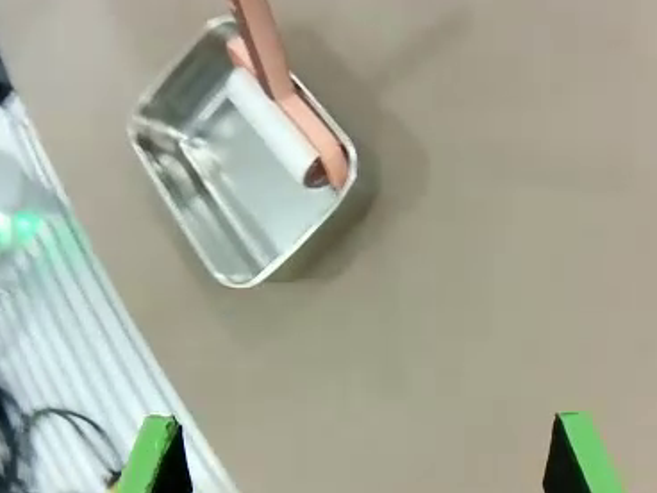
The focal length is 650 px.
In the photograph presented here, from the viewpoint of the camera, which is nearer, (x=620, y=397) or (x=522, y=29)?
(x=620, y=397)

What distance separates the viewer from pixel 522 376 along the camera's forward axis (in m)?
0.384

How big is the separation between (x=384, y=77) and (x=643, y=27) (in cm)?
18.5

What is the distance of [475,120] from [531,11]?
0.289 ft

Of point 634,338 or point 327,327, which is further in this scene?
point 327,327

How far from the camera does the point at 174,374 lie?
0.505m

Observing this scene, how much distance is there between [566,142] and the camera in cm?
39.0

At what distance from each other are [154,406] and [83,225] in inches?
9.21

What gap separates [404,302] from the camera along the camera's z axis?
0.426 m

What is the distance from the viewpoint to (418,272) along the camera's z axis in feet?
1.391

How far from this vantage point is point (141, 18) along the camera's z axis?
581mm

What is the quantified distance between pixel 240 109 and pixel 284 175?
0.196 feet

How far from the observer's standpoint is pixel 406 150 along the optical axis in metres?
0.439

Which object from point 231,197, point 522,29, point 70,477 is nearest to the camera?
point 522,29

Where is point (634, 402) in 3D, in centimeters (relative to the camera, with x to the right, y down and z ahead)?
(18.3, 9.4, 35.1)

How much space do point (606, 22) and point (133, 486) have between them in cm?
39.9

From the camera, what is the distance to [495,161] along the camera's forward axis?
1.345 feet

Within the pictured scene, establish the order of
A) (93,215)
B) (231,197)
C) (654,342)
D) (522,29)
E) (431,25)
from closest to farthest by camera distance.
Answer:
(654,342) < (522,29) < (431,25) < (231,197) < (93,215)

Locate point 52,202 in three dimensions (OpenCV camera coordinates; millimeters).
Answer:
(-370, -60, 814)

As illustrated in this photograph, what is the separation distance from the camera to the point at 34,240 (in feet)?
2.703

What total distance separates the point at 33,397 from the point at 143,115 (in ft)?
1.633

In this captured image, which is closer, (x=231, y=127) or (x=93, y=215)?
(x=231, y=127)

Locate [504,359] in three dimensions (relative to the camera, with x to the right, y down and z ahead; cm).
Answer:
(11.0, 7.1, 39.1)
